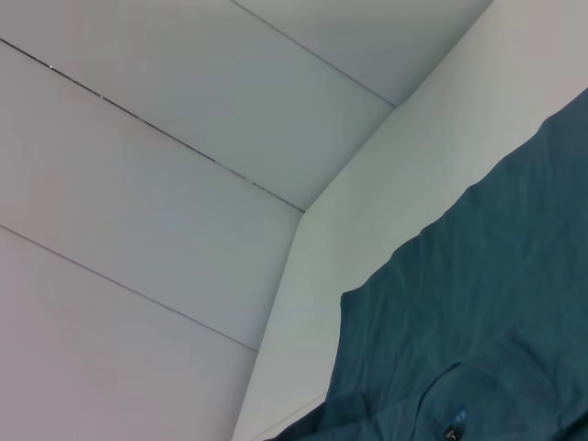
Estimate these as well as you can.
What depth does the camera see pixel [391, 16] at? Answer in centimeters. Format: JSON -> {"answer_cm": 98.1}
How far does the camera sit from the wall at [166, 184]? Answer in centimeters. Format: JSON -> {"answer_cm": 120.0}
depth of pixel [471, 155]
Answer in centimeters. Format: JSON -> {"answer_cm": 68.3}
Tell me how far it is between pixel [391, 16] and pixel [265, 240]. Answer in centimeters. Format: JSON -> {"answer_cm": 54.1}
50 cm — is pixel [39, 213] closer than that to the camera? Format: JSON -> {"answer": false}
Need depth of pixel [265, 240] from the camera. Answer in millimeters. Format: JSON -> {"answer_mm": 1256}
